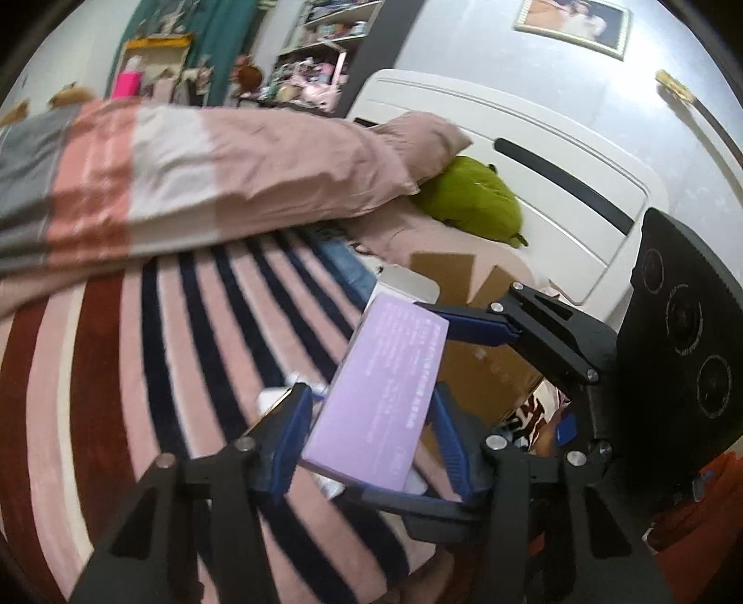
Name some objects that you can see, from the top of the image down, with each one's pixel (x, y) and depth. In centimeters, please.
pink pillow: [426, 143]; 60.4 cm
green plush pillow: [469, 196]; 68.8 cm
white headboard: [584, 200]; 60.3 cm

